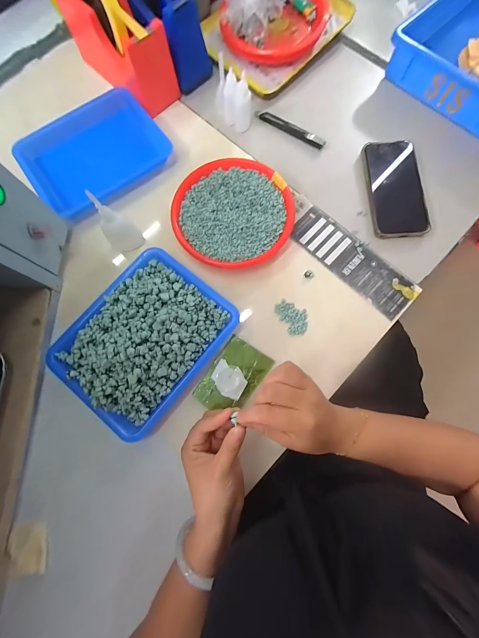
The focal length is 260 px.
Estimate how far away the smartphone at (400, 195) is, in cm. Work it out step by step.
Opposite edges: (385, 142), (403, 237)
Actual size parallel to the image plane ≈ 15.3 cm
Size in pixels = √((403 − 385)² + (237 − 142)²) = 97 px
Distance = focal length × actual size ÷ size in pixels = 260 × 15.3 ÷ 97 = 41.0 cm
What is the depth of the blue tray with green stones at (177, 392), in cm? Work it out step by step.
Opposite edges: (202, 280), (87, 406)
Actual size parallel to the image plane ≈ 22.7 cm
Size in pixels = √((202 − 87)² + (406 − 280)²) = 171 px
Distance = focal length × actual size ÷ size in pixels = 260 × 22.7 ÷ 171 = 34.5 cm
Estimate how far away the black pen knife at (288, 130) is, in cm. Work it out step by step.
Opposite edges: (257, 112), (324, 146)
Actual size parallel to the image plane ≈ 12.6 cm
Size in pixels = √((324 − 257)² + (146 − 112)²) = 75 px
Distance = focal length × actual size ÷ size in pixels = 260 × 12.6 ÷ 75 = 43.7 cm
